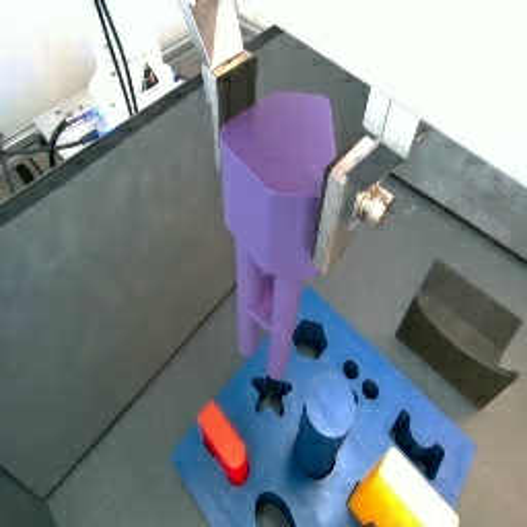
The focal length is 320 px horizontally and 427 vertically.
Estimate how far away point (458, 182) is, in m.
0.546
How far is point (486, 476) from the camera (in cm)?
36.6
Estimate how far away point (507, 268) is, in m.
0.504
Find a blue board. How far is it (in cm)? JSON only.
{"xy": [270, 437], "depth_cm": 34.1}
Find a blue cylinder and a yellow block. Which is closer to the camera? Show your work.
Blue cylinder: pixel (330, 404), depth ≈ 25.6 cm
Yellow block: pixel (394, 493), depth ≈ 22.8 cm
Comparison: 22.8 < 25.6
Answer: yellow block
